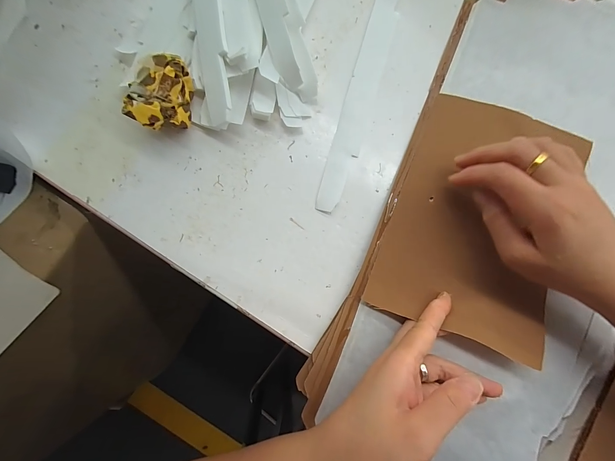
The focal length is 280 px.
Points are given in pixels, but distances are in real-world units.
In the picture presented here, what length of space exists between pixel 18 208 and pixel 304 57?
0.984 feet

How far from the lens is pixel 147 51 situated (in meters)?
0.262

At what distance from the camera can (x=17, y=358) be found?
28.6 centimetres

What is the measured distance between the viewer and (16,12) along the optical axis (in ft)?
0.821

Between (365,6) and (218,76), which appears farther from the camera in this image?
(365,6)

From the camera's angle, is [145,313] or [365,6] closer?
[365,6]

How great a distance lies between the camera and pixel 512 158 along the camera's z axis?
7.63 inches

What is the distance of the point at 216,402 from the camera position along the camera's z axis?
2.631 ft

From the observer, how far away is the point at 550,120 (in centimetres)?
25.0

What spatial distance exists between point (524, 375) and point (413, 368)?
115mm

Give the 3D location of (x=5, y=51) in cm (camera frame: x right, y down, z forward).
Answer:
(-26.2, -15.5, 24.5)

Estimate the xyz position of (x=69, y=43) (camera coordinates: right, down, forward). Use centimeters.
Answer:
(-22.0, -17.3, 26.0)

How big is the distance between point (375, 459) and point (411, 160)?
224 mm

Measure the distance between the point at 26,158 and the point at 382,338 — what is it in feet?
1.118

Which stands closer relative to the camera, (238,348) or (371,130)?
(371,130)

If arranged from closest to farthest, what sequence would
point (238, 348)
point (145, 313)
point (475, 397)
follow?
point (475, 397), point (145, 313), point (238, 348)

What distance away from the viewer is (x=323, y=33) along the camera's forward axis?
27.1 centimetres

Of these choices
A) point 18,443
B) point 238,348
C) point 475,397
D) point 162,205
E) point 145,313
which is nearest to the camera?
point 475,397

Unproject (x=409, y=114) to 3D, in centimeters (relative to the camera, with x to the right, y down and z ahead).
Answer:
(9.6, -10.9, 26.5)

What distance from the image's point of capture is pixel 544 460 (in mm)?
227

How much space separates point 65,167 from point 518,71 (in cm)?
41.7

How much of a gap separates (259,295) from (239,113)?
6.30 inches

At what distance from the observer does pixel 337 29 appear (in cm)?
27.2
